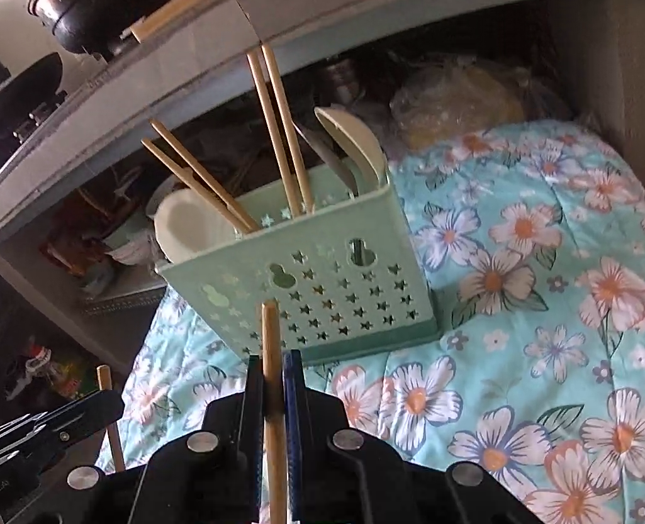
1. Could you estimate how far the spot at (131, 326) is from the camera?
116.0 cm
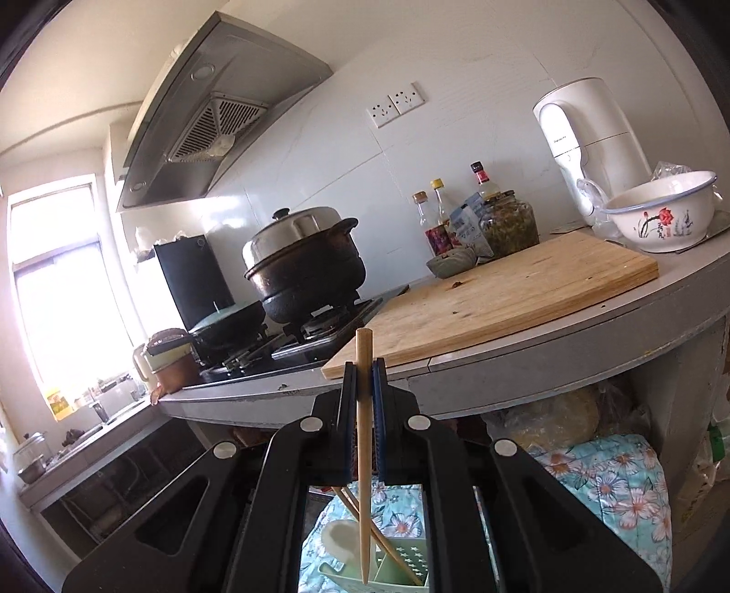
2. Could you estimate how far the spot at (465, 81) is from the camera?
59.0 cm
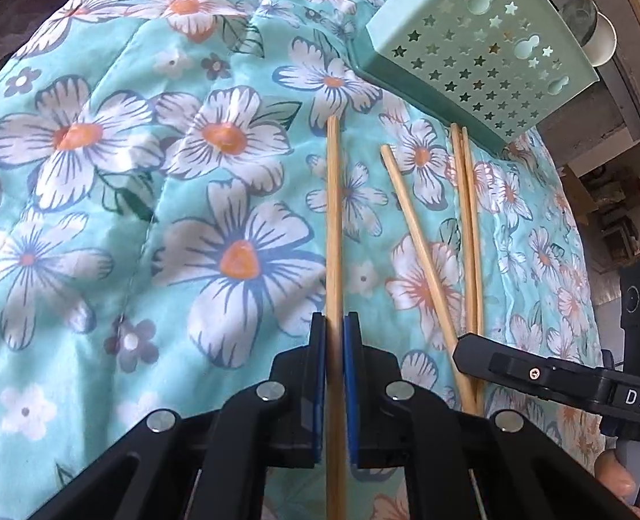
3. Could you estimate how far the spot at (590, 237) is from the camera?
271.7 cm
